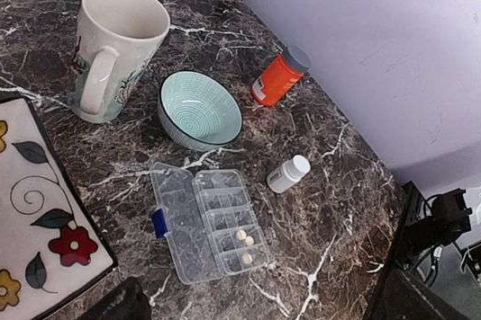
A crop window is centered on the mug. To re-center it on the orange bottle @ 290,65, which way should it slide, right or left? -> Right.
Pulled directly away from the camera, would the mug lead the way ahead of the orange bottle @ 290,65? -> No.
In the camera view, does sliding the mug toward the orange bottle @ 290,65 mean moving it right or left? -> Right.
Would `dist(the orange bottle @ 290,65) > dist(the mug)` evaluate to true, with dist measured from the camera? -> Yes.
